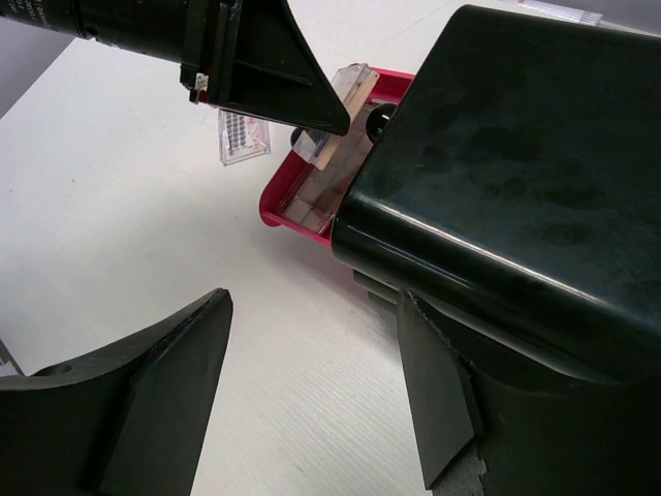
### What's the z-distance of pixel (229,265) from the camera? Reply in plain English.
Close to 45.4 centimeters.

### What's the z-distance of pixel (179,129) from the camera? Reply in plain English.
Pixel (179,129) sits about 54.9 centimeters away.

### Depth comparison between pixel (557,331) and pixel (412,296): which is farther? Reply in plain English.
Pixel (557,331) is the farther one.

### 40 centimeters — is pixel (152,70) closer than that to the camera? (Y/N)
N

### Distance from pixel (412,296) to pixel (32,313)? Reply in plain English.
Approximately 55.6 centimeters.

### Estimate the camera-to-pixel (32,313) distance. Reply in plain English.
I'd estimate 51.0 centimeters.

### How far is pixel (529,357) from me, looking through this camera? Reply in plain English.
Depth: 20.3 centimeters.

